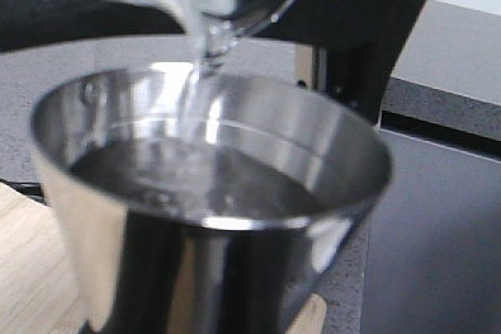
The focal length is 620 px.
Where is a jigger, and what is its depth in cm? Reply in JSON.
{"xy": [194, 293], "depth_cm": 6.7}
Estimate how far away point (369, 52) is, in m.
0.140
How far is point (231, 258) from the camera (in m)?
0.063
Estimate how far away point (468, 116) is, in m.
0.630
